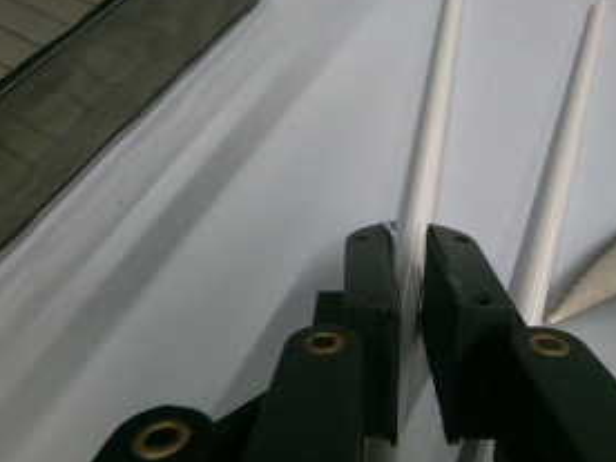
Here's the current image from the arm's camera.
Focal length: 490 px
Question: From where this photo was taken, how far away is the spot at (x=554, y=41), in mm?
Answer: around 152 mm

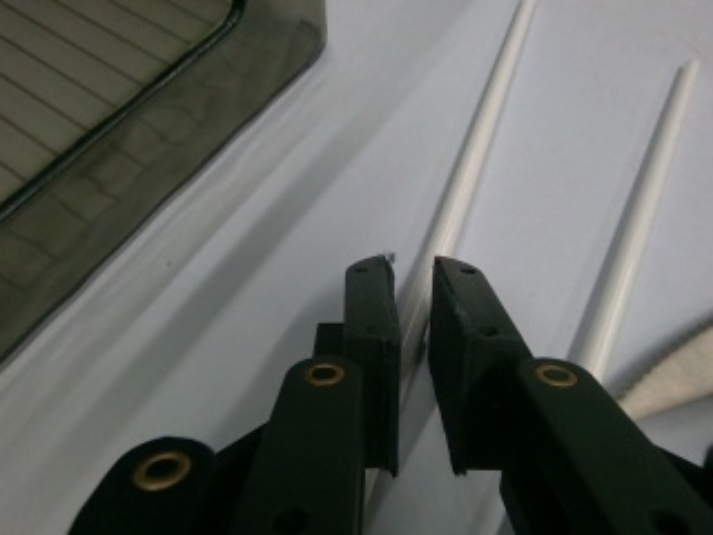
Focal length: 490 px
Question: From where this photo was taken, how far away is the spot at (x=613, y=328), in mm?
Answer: around 116 mm

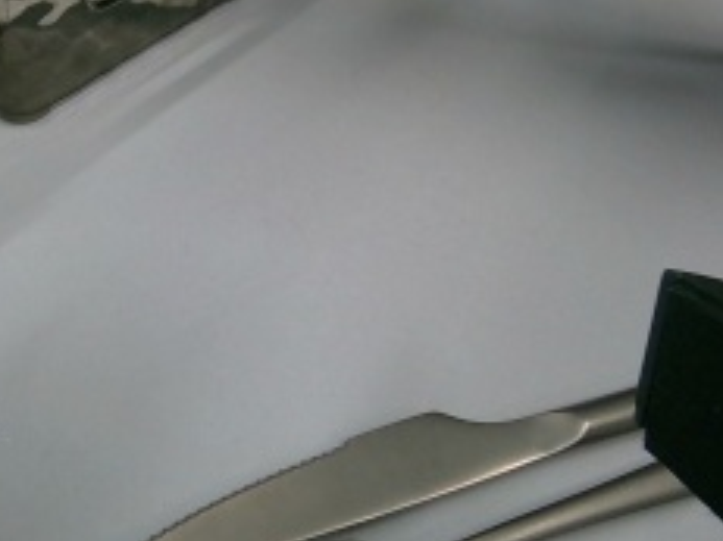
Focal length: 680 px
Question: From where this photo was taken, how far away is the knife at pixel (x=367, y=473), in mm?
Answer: around 171 mm

